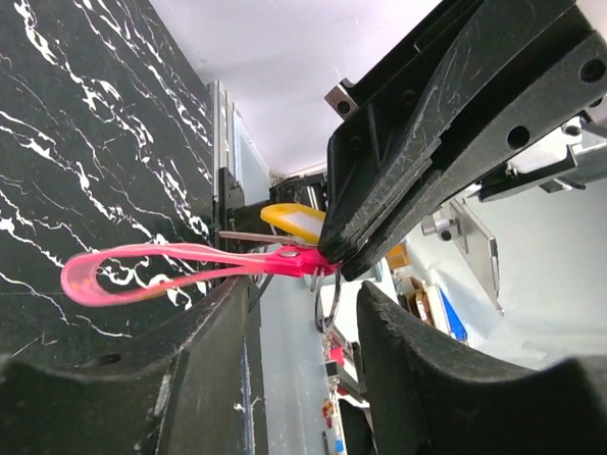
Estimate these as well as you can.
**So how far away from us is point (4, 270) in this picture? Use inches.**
8.6 inches

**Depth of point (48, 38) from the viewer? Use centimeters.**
30.7 centimeters

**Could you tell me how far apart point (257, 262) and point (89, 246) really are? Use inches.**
8.0 inches

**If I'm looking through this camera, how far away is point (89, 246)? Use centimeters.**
28.6 centimeters

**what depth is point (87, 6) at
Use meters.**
0.372 meters

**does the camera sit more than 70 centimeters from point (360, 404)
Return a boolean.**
True

